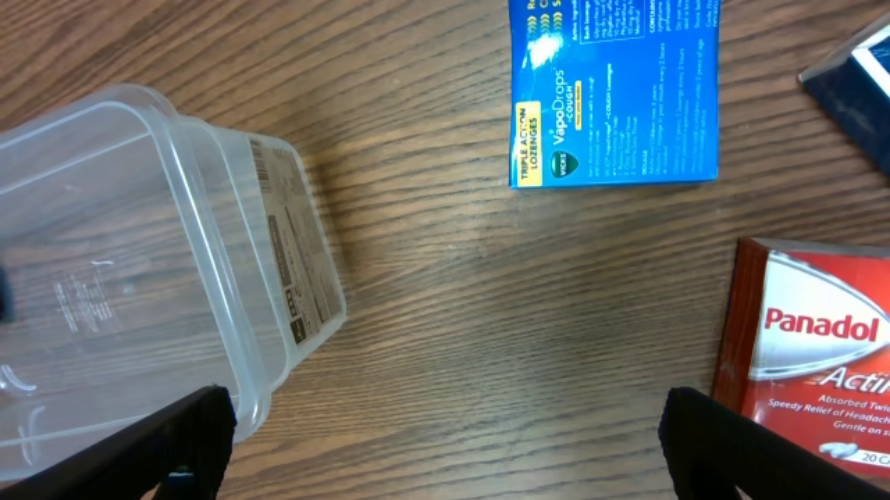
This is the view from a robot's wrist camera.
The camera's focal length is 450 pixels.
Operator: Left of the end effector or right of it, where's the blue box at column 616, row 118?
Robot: right
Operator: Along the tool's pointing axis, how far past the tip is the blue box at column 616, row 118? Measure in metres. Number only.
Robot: 0.111
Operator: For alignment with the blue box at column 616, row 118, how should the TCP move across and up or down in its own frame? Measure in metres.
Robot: right 0.069; up 0.044
